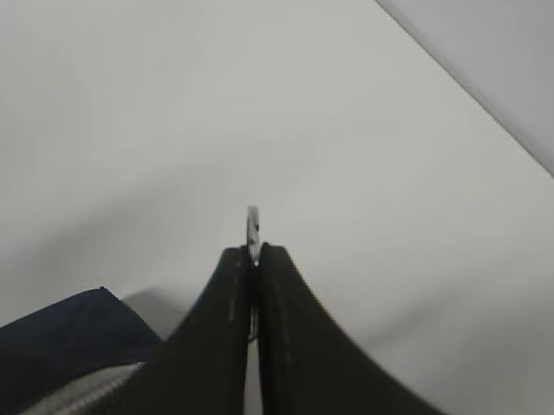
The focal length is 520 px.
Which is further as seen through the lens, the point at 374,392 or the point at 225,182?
the point at 225,182

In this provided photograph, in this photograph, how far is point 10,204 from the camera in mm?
340

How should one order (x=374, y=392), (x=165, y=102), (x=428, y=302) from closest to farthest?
1. (x=374, y=392)
2. (x=428, y=302)
3. (x=165, y=102)

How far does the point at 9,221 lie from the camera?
33.4cm

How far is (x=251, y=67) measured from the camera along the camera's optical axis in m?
0.37

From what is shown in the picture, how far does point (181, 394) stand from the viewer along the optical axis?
6.7 centimetres

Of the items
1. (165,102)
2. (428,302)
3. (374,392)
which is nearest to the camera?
(374,392)

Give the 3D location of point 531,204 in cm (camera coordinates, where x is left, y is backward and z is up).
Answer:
(-14.3, -30.1, 0.2)

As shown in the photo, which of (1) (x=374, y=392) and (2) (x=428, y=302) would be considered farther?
(2) (x=428, y=302)

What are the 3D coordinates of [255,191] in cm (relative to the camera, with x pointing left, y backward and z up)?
(1.3, -32.5, 1.0)

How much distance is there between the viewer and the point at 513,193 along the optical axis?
1.002 feet

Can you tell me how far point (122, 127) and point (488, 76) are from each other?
24.3 centimetres

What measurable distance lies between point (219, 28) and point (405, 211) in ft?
0.66

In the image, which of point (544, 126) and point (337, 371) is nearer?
point (337, 371)

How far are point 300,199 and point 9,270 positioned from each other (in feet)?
0.60

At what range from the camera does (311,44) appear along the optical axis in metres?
0.37

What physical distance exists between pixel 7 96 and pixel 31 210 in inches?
4.15

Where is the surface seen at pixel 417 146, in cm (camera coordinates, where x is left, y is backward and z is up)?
(-8.8, -32.6, 3.8)

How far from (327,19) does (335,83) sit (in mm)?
60

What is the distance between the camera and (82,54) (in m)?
0.39

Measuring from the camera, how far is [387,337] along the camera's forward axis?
279 mm

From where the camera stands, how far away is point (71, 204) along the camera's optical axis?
33.5cm

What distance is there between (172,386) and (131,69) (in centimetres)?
35.0
